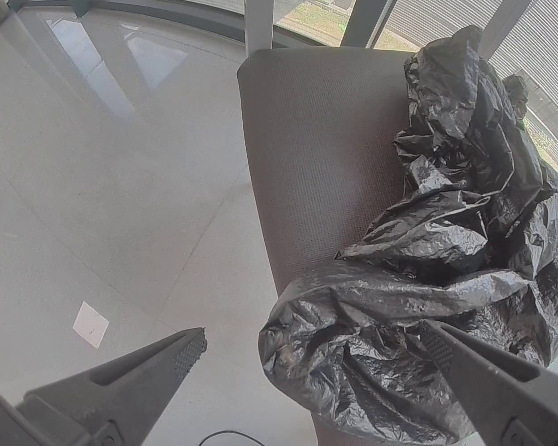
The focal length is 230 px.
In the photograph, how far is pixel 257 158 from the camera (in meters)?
0.174

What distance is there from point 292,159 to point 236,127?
0.551m

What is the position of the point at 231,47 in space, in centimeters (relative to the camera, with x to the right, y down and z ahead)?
(-18.8, -63.5, 71.9)

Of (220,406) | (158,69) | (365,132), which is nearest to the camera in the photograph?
(365,132)

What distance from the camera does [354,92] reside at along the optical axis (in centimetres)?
18.0

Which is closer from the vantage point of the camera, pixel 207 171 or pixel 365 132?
pixel 365 132

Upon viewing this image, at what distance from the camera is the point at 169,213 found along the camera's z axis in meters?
0.585

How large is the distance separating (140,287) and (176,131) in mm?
441

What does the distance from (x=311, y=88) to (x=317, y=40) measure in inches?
26.24

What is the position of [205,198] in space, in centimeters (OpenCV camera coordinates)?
(-19.3, -6.2, 59.8)

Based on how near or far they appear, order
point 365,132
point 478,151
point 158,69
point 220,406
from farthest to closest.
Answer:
point 158,69 > point 220,406 > point 365,132 > point 478,151

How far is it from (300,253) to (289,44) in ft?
2.670

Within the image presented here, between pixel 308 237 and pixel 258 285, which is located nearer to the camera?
pixel 308 237

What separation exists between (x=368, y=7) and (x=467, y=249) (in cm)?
57.1

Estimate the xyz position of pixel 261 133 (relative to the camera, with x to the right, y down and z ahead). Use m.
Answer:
(-0.014, -0.070, 0.176)

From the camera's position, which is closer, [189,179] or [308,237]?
[308,237]

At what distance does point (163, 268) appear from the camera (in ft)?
1.821

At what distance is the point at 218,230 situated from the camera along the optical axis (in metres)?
0.584

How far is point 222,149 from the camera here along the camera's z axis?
0.630 metres

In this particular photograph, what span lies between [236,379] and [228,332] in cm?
12.0

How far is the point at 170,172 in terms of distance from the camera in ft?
1.993

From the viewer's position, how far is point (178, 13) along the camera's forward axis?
68.3 centimetres

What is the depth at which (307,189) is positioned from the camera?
0.527 feet
